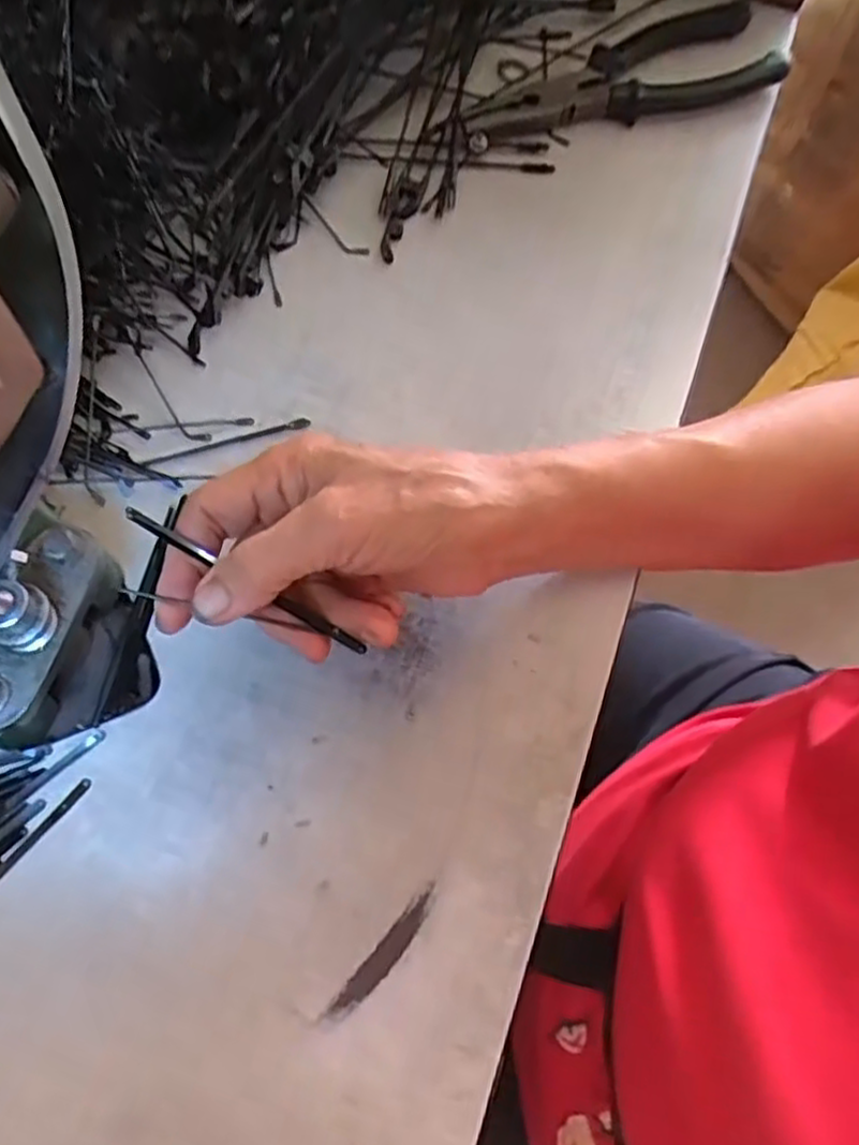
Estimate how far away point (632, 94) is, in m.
0.41
